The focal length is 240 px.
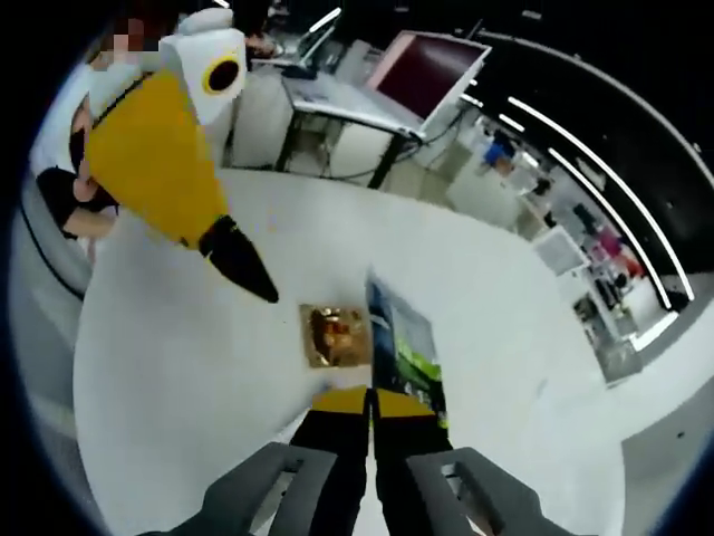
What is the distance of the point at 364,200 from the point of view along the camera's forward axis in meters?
0.393

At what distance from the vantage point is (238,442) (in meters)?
0.118

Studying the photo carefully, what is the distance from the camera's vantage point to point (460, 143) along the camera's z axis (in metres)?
2.727

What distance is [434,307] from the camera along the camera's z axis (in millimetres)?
298

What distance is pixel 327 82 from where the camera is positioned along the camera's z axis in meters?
0.461

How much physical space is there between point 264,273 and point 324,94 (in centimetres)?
39.0

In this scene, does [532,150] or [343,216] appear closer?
[343,216]

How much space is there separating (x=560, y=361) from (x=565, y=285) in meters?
1.741

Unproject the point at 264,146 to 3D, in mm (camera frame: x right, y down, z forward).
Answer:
(-733, -909, 1318)

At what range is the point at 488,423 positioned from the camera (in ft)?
0.708

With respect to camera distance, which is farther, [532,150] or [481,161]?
[532,150]

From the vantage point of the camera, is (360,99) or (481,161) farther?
(481,161)

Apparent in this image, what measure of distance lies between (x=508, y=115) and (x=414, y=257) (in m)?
4.877

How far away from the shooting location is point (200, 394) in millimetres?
125

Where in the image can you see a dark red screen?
(430, 69)

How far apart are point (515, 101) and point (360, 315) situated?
5113mm

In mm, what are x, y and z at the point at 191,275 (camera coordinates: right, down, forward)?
(-171, -4, 176)

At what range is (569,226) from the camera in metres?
2.978
